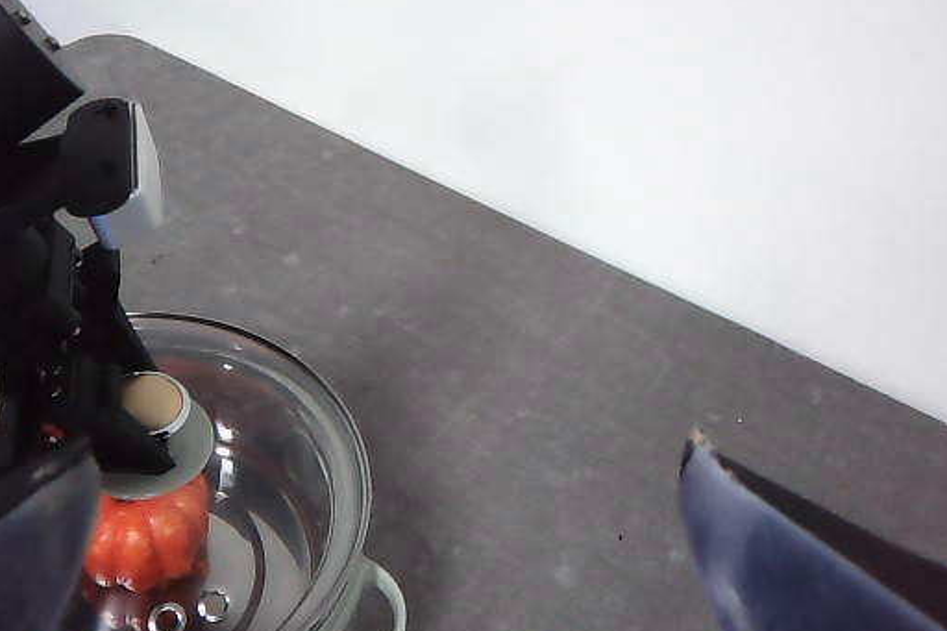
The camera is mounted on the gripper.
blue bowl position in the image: can't see any blue bowl
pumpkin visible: true
